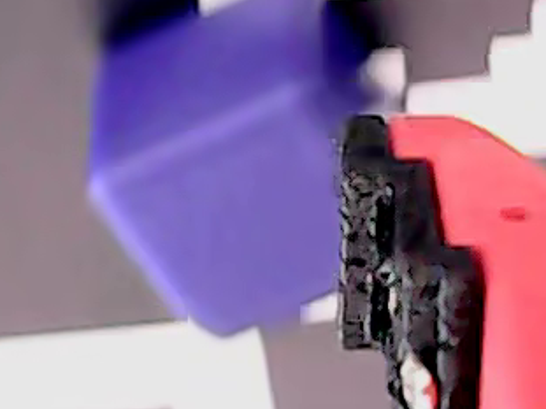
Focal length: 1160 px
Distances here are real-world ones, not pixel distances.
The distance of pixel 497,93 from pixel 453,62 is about 0.8 cm.
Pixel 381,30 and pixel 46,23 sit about 4.8 cm from each other.
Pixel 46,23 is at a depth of 16.4 cm.
